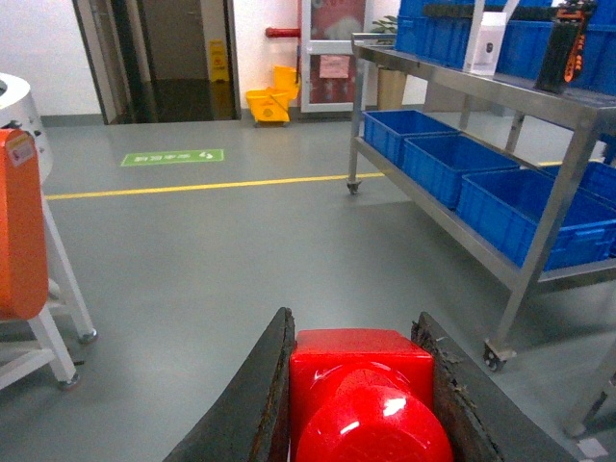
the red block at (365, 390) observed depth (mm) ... 69
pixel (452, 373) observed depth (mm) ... 75
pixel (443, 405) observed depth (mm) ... 80
